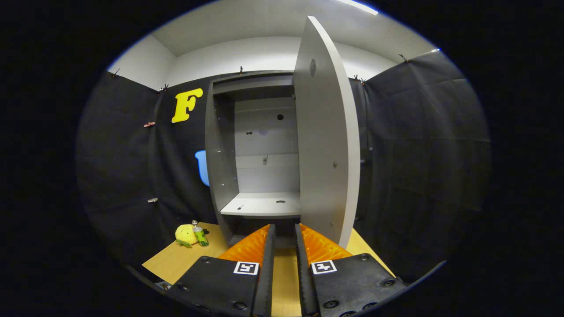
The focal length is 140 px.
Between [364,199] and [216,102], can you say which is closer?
[216,102]

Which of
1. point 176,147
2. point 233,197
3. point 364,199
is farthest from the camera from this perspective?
point 364,199

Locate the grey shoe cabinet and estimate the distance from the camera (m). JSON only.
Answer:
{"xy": [222, 149], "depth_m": 0.563}

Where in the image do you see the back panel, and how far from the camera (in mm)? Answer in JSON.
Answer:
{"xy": [264, 132], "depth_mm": 739}

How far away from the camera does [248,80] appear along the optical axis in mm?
451

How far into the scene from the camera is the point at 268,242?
4.03 inches

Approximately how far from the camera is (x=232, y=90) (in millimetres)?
461

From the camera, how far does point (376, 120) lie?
2.790 feet

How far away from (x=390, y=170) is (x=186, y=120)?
4.642 ft

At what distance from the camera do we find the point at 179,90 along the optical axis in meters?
0.73

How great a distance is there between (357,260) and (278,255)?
649 millimetres

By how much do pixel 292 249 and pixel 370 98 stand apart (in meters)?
1.26

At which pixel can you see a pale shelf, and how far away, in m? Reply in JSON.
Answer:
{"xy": [264, 204], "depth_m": 0.575}

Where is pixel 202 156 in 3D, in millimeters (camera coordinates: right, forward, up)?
(-531, 812, 57)

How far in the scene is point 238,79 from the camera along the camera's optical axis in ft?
1.47

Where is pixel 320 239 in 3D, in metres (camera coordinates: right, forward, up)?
(0.029, 0.104, -0.073)

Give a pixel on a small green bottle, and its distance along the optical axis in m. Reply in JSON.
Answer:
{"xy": [201, 235], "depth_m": 0.540}

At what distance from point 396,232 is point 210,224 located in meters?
1.27

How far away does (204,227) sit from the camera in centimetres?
76.5

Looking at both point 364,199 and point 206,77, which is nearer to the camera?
point 206,77

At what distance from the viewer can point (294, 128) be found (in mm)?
739

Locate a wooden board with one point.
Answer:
(284, 282)
